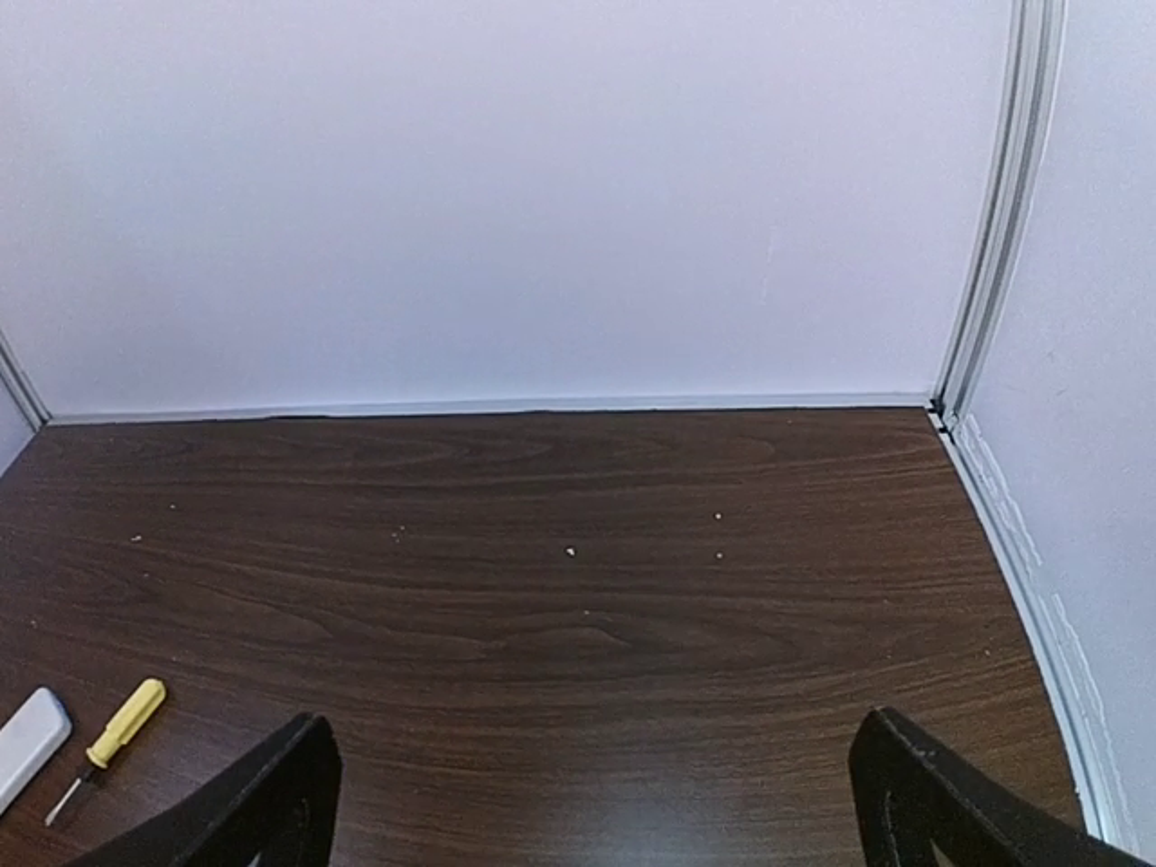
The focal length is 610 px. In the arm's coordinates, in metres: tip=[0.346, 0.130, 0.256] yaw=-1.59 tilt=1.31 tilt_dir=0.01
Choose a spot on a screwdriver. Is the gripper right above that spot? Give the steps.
Screwdriver: pixel (147, 699)
Going straight down, the gripper lands: below the picture
Offset right in the picture: about -0.337 m
Offset up in the picture: about 0.098 m
Picture right, in the arm's axes = (cos(yaw), sin(yaw)) = (cos(-1.59), sin(-1.59)) = (-0.019, -1.000)
Picture up, in the arm's axes = (-sin(yaw), cos(yaw)) = (1.000, -0.019)
Move = offset right * picture right + offset up * picture up = -0.337 * (-0.019, -1.000) + 0.098 * (1.000, -0.019) = (0.104, 0.335) m
Goal = tip + move = (0.346, 0.130) + (0.104, 0.335) = (0.450, 0.465) m
Distance to move = sqrt(0.104^2 + 0.335^2) = 0.351 m
Lined up (within 0.02 m)? 0.351 >= 0.02, so no
